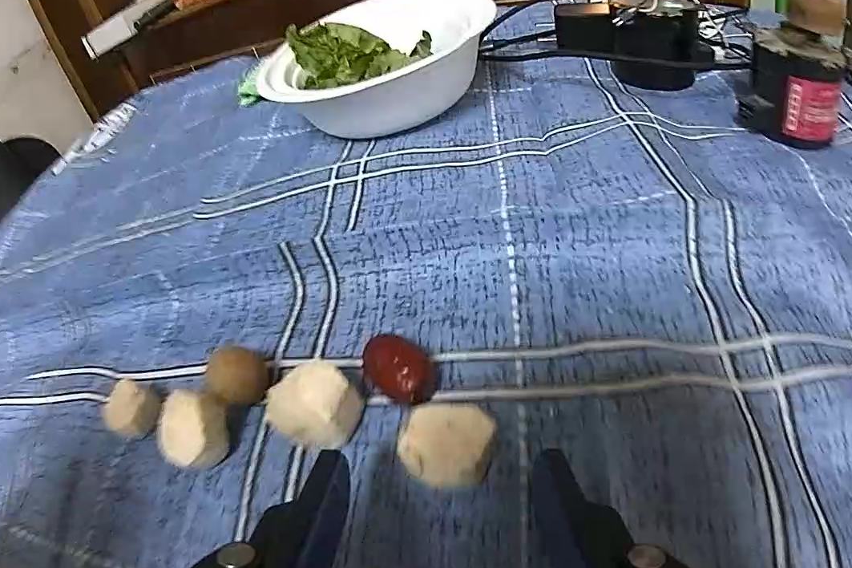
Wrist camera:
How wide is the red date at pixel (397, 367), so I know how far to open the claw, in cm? approximately 2.6 cm
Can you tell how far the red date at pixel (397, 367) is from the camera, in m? approximately 0.147 m
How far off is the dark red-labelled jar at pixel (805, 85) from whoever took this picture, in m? approximately 0.167 m
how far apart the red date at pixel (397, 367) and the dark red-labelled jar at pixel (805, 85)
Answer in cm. approximately 23.5 cm
